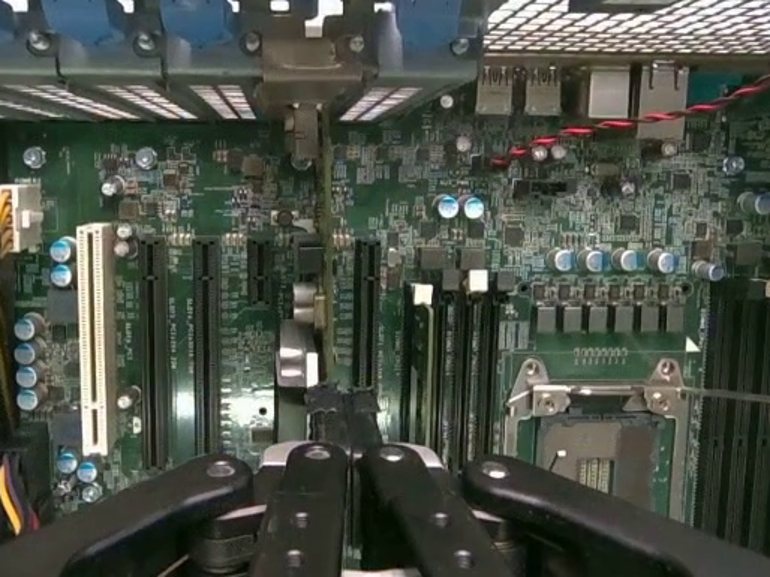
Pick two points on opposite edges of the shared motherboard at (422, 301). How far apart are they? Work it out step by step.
True span ≈ 27.5 cm
Edges: (17, 294), (710, 307)
Apparent span = √((710 − 17)² + (307 − 294)²) = 693 px
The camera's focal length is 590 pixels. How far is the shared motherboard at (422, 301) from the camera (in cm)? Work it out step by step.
Distance = focal length × true span ÷ apparent span = 590 × 27.5 ÷ 693 = 23.4 cm
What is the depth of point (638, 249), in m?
0.232
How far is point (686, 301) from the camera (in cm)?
23.5
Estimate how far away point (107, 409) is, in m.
0.218
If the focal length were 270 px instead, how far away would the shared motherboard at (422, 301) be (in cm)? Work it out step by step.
Distance = focal length × true span ÷ apparent span = 270 × 27.5 ÷ 693 = 10.7 cm
